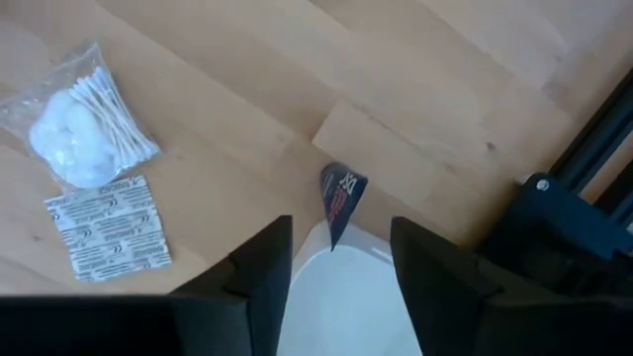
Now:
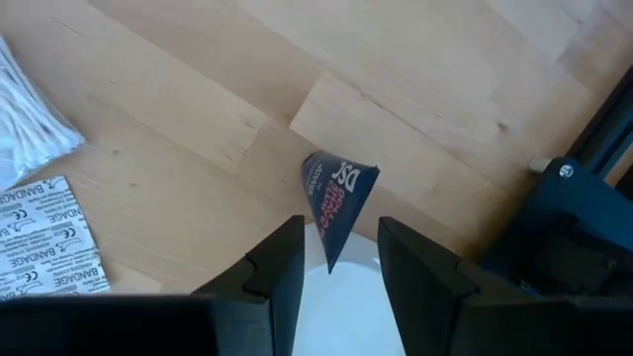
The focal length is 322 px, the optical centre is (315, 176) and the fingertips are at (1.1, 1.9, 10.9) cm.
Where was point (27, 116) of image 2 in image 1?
[124, 132]
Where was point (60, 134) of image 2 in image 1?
[145, 145]
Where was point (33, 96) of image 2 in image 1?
[128, 118]
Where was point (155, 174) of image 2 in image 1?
[208, 176]
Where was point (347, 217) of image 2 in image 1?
[346, 212]
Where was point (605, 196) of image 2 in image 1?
[579, 209]
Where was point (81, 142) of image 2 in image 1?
[157, 151]
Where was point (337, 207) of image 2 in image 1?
[341, 205]
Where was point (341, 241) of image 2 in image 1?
[340, 230]
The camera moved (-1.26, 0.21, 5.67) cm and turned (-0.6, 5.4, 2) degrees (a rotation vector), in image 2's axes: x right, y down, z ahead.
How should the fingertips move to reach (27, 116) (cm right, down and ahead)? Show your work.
Same point in image 1: (124, 132)
Lens distortion: small
Without the rotation = (124, 132) rotated by (0.6, -5.4, -2) degrees = (78, 133)
Parallax in x = 78 - 27 = 51 px
Pixels from centre = 78 - 315 = -237 px
Depth = (focal length × move right - pixels from centre × move ahead) / parallax = (322 × (-1.26) - (-237) × 5.67) / 51 = (-405.72 - (-1343.79)) / 51 = 938.07 / 51 = 18.4 cm
Right of the camera ≈ -16.6 cm
Down from the camera ≈ -3.5 cm
From the fingertips = (right, down, depth) - fingertips = (-16.6, -3.5, 18.4) - (1.1, 1.9, 10.9) = (-17.7, -5.4, 7.5) cm
Is that point where the fingertips would close? no
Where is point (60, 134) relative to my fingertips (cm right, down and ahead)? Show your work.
Same point in image 1: (145, 145)
Lens distortion: small
Without the rotation = (145, 145) rotated by (0.6, -5.4, -2) degrees = (103, 147)
Parallax in x = 103 - 60 = 43 px
Pixels from centre = 103 - 315 = -212 px
Depth = (focal length × move right - pixels from centre × move ahead) / parallax = (322 × (-1.26) - (-212) × 5.67) / 43 = (-405.72 - (-1202.04)) / 43 = 796.32 / 43 = 18.5 cm
Right of the camera = (x - centre x) × depth / focal length = (60 - 315) × 18.5 / 322 = -14.7 cm
Down from the camera = (y - centre y) × depth / focal length = (134 - 176) × 18.5 / 322 = -2.4 cm
From the fingertips = (right, down, depth) - fingertips = (-14.7, -2.4, 18.5) - (1.1, 1.9, 10.9) = (-15.8, -4.3, 7.6) cm
Is that point where the fingertips would close? no
